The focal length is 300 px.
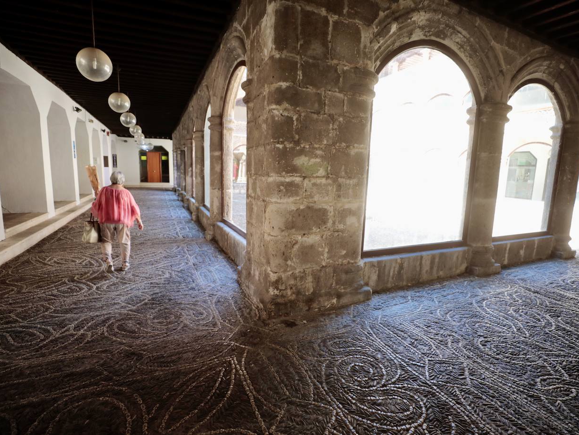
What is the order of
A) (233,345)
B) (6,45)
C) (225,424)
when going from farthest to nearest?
1. (6,45)
2. (233,345)
3. (225,424)

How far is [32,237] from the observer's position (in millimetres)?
5155

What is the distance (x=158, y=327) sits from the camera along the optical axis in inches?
102

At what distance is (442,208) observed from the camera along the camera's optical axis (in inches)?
455

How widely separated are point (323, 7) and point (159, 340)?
308 centimetres

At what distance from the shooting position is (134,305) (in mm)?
3000

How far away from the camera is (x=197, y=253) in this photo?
492 centimetres

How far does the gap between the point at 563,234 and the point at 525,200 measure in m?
12.9

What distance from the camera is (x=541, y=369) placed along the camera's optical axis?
2.17 meters

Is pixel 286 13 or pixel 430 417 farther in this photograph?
pixel 286 13

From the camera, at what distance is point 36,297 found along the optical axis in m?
3.14

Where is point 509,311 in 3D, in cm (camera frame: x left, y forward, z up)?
(-227, 308, -97)

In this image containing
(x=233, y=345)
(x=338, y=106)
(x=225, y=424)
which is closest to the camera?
(x=225, y=424)

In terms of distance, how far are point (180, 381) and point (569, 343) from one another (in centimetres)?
311

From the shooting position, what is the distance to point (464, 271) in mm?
4186

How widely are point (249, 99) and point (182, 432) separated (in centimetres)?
274

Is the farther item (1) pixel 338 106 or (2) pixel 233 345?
(1) pixel 338 106

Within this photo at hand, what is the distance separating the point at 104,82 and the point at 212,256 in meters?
5.71

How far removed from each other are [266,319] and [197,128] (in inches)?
233

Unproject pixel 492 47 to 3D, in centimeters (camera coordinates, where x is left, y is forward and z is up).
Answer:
(-258, 380, 215)

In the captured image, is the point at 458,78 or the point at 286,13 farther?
the point at 458,78

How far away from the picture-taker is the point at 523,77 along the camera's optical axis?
426 cm

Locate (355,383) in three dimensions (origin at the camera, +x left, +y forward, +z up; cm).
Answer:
(-43, 197, -108)
